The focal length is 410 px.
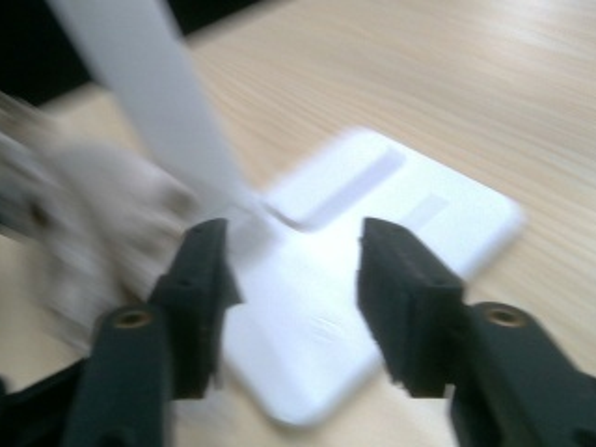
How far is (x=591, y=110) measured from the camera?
27.8cm

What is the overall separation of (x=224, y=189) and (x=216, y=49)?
0.224m

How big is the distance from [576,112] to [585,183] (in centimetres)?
6.5

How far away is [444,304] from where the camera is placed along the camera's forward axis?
0.238 ft

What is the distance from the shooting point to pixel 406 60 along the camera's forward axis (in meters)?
0.336

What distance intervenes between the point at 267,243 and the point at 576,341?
0.148 meters

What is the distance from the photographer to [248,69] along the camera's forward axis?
1.153 feet

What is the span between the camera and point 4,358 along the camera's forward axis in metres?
0.198

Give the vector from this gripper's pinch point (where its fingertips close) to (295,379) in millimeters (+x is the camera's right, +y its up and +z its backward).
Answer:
(1, -62, -66)

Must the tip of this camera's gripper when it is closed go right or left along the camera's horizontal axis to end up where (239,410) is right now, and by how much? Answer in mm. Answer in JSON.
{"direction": "left", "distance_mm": 23}

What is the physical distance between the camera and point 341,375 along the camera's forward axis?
0.592 feet

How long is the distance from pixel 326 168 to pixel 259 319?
0.110 metres

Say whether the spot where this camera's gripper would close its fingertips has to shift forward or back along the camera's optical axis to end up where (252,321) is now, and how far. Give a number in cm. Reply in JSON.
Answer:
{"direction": "forward", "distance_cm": 8.4}

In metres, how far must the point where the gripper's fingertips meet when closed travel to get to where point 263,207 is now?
0.134

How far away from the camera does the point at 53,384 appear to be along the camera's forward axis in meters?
0.059

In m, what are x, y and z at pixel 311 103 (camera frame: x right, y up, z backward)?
(0.010, 0.091, -0.311)

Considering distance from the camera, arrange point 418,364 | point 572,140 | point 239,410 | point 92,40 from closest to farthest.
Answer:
point 418,364 < point 92,40 < point 239,410 < point 572,140

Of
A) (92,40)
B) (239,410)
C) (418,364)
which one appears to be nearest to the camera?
(418,364)

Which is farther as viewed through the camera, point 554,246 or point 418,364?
point 554,246

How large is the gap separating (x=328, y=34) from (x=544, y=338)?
36.4 centimetres

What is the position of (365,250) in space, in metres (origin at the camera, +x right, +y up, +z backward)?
(0.015, -0.006, -0.094)

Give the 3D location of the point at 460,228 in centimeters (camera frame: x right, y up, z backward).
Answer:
(8.5, -0.3, -22.3)

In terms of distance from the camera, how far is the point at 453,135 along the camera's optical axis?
27.5cm

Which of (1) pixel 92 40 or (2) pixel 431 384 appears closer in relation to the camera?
(2) pixel 431 384

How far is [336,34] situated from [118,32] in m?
0.262

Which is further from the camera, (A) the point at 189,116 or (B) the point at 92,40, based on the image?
(A) the point at 189,116

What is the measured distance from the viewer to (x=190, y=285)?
0.070 meters
